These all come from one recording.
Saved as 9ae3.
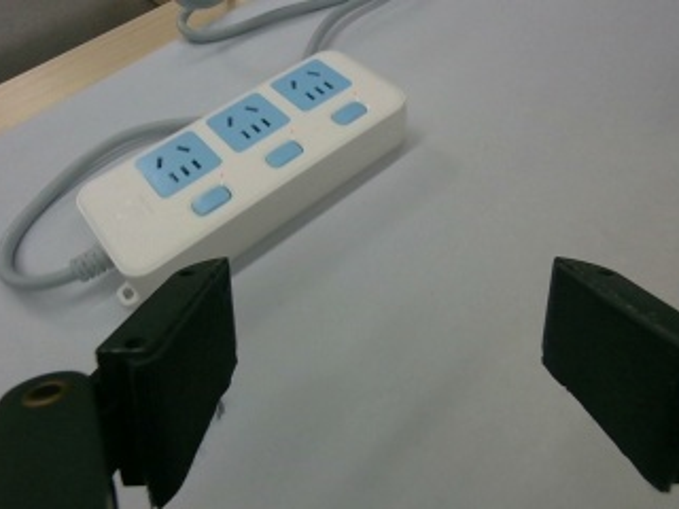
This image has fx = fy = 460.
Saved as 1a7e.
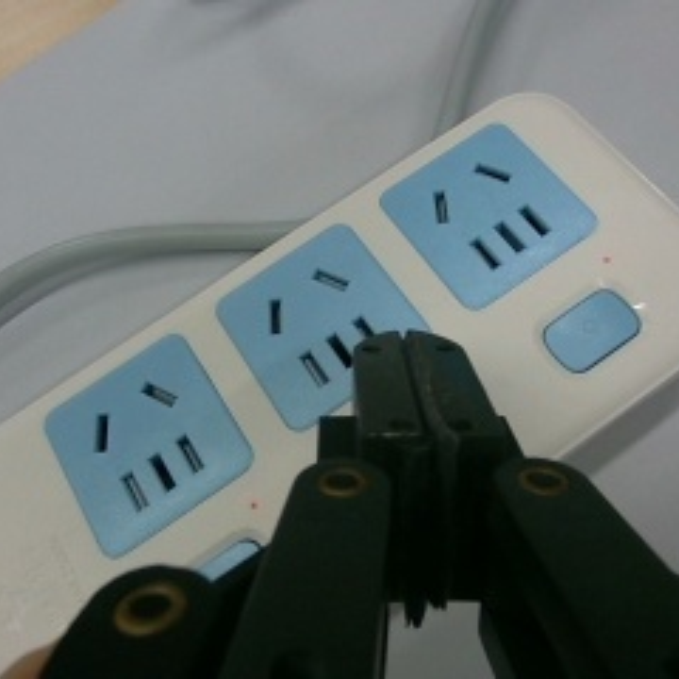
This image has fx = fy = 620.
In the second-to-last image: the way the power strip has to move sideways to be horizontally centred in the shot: right.
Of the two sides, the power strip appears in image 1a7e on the right.
